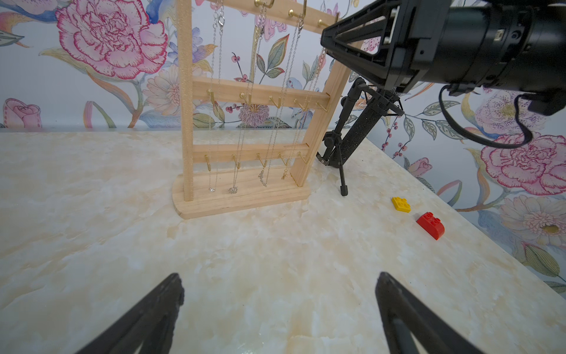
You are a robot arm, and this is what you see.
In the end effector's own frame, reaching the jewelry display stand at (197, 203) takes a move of 12.9 cm left, 9.3 cm down and 19.4 cm forward.
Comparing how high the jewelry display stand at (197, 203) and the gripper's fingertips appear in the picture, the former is higher.
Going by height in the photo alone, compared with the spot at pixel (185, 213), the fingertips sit lower.
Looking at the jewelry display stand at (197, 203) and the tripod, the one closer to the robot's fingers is the jewelry display stand.
